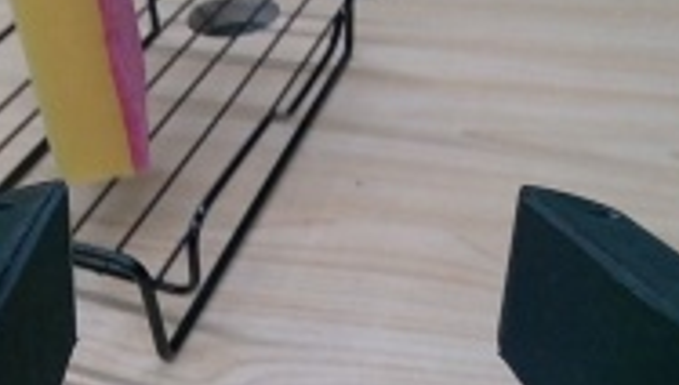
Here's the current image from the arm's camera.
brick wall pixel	Not in the image.
nearer to lens (the spot at (324,165) / the wooden table at (546,67))	spot at (324,165)
